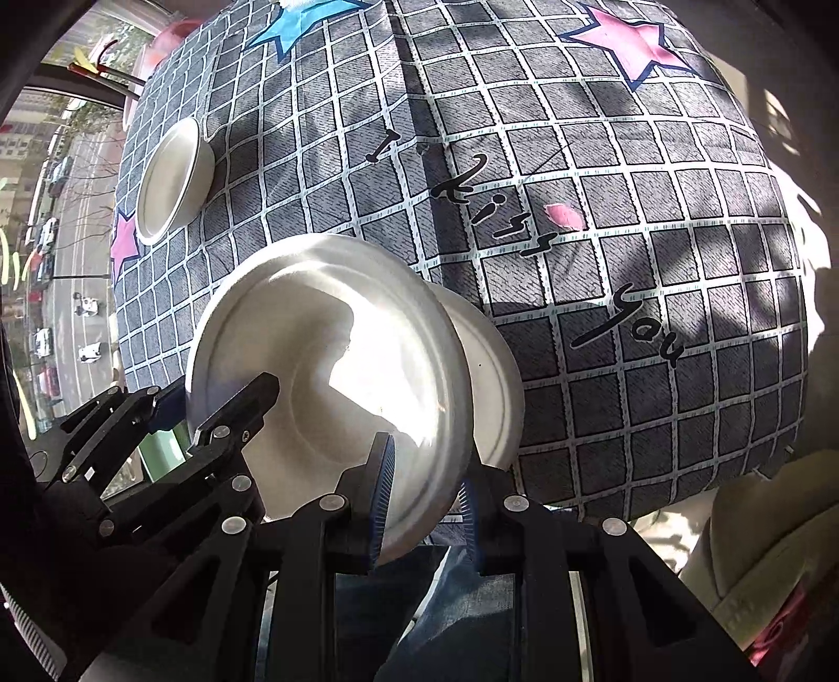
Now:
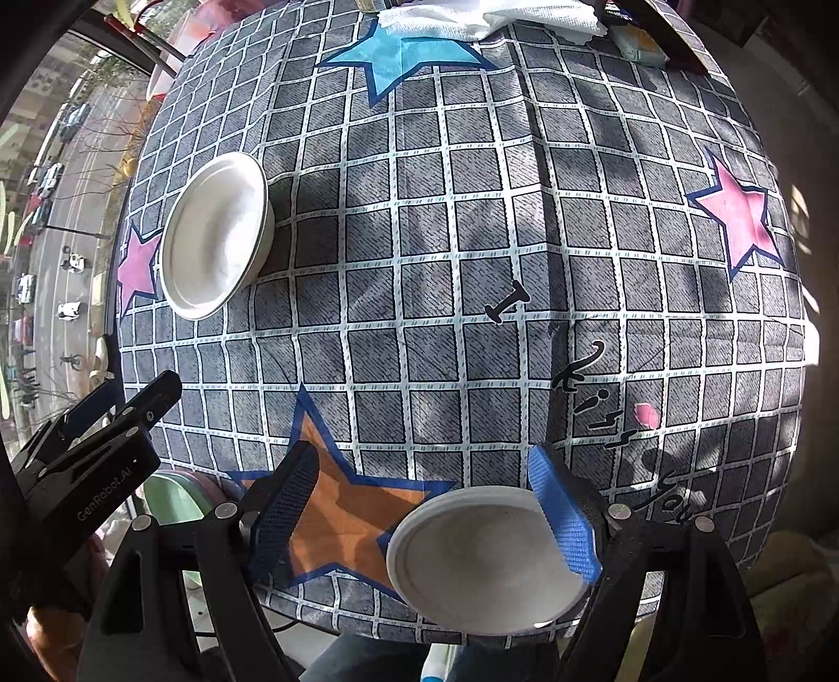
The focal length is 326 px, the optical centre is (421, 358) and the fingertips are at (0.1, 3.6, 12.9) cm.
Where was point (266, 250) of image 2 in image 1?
[207, 179]
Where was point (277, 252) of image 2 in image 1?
[217, 181]
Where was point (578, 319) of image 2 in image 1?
[452, 141]
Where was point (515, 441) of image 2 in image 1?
[414, 262]
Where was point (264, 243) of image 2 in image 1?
[201, 169]
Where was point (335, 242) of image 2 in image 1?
[256, 156]
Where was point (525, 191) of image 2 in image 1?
[390, 70]
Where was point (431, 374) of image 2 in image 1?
[329, 222]
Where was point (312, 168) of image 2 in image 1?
[239, 116]
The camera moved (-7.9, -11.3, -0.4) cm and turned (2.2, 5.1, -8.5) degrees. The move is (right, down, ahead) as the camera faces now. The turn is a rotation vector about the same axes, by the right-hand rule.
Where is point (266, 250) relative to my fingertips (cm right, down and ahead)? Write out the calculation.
Match in image 1: (207, 179)
Lens distortion: too large to triangulate
Estimated depth: about 22.2 cm
Right of the camera: about -12.1 cm
Down from the camera: about -8.4 cm
From the fingertips = (right, down, depth) - fingertips = (-12.1, -8.4, 22.2) - (0.1, 3.6, 12.9) = (-12.2, -12.0, 9.3) cm
Would closing now pinch that exact spot? no
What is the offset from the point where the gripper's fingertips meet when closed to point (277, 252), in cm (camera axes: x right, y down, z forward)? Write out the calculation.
Match in image 1: (217, 181)
Lens distortion: too large to triangulate
Estimated depth: about 23.2 cm
Right of the camera: about -11.5 cm
Down from the camera: about -8.4 cm
From the fingertips = (right, down, depth) - fingertips = (-11.5, -8.4, 23.2) - (0.1, 3.6, 12.9) = (-11.6, -12.0, 10.3) cm
Would closing now pinch that exact spot? no
